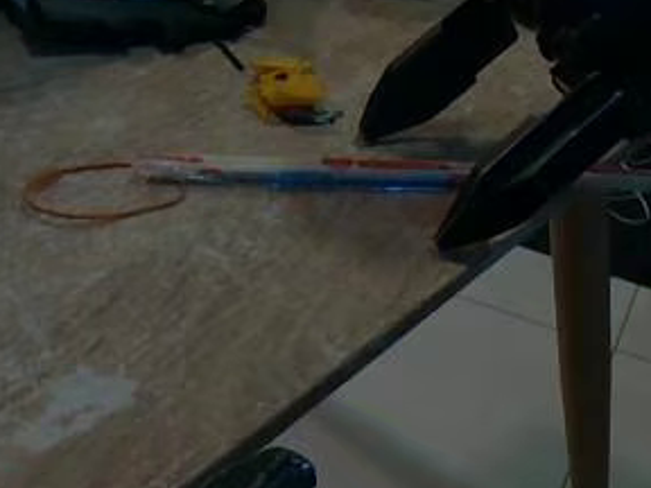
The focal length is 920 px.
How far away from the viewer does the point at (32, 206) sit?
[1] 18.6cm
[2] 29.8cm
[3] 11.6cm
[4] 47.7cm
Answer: 2
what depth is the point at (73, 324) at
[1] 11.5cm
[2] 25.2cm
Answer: 2
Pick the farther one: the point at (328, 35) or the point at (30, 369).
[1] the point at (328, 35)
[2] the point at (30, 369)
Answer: 1
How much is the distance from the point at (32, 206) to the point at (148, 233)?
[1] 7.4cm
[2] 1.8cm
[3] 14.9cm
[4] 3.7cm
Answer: 4
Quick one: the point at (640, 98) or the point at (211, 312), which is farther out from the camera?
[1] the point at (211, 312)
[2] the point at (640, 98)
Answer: 2
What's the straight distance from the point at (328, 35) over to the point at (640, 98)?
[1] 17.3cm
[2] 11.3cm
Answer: 1
